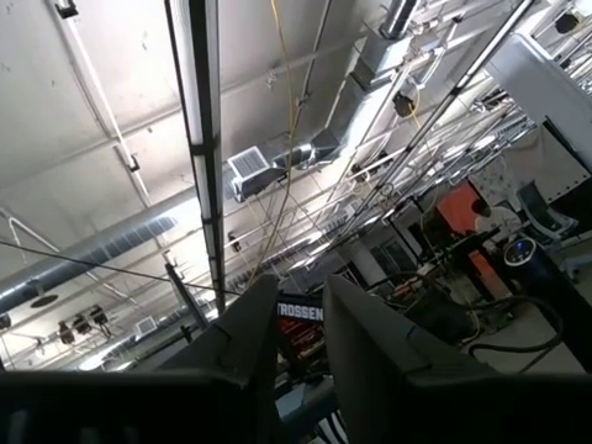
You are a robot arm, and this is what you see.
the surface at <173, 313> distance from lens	522cm.
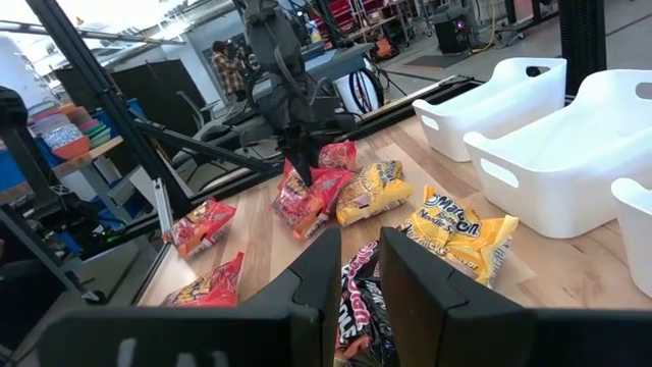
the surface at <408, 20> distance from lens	556cm.
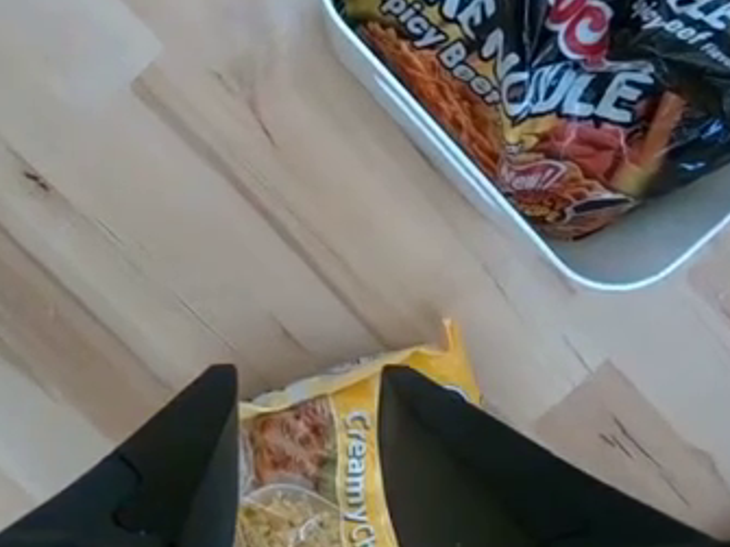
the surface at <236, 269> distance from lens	28cm.
